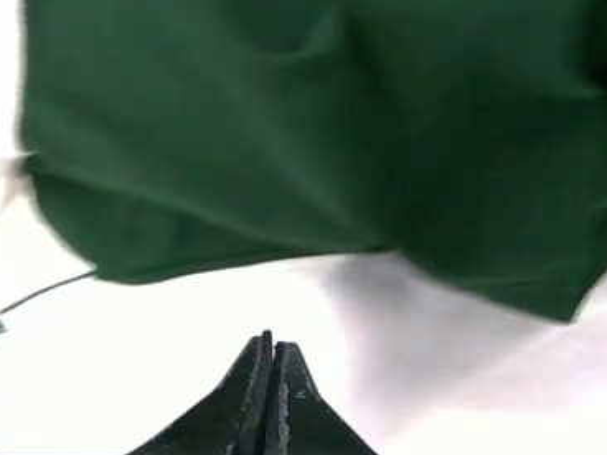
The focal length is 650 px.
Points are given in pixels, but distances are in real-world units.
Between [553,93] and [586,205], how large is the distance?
0.100ft

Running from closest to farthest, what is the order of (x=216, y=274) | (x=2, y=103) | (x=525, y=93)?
(x=525, y=93) < (x=2, y=103) < (x=216, y=274)

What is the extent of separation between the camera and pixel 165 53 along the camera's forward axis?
0.166m

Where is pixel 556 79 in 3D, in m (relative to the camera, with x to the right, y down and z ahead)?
(0.053, -0.031, 0.137)

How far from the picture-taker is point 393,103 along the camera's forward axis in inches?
5.92

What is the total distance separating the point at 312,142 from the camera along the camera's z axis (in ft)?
0.500

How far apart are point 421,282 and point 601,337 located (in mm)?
56

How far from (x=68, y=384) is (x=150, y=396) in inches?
1.05

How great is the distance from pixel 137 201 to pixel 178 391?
0.198 feet

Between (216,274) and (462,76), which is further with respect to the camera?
(216,274)

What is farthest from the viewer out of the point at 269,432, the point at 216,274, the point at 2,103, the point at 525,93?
the point at 216,274

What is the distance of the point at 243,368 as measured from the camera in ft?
0.389

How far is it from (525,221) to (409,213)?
0.027 metres

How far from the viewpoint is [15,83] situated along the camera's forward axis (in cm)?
16.9

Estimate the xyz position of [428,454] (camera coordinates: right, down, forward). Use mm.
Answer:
(39, 71, 198)

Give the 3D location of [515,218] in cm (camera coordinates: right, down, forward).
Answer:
(5.1, -0.2, 15.5)

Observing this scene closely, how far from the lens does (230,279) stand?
0.191 meters

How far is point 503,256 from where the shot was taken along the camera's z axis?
15.8cm

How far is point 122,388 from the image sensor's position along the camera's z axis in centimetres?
19.8

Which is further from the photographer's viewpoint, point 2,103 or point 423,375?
point 423,375

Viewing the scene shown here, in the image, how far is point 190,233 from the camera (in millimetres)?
185

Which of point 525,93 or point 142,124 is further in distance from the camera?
point 142,124

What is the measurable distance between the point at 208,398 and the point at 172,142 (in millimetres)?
86
